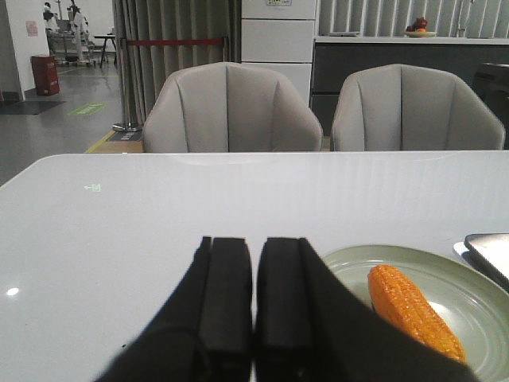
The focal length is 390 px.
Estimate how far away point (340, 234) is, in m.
0.535
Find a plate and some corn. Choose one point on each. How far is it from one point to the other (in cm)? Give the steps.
Plate: pixel (445, 274), depth ≈ 42.4 cm
Corn: pixel (413, 309), depth ≈ 32.4 cm
Gap across the image ≈ 7.5 cm
Depth gap = 42.4 - 32.4 = 10.0 cm
Distance = √(gap across the image² + depth gap²) = √(7.5² + 10.0²) = 12.5 cm
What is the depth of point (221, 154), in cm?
85.9
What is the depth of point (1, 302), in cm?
39.6
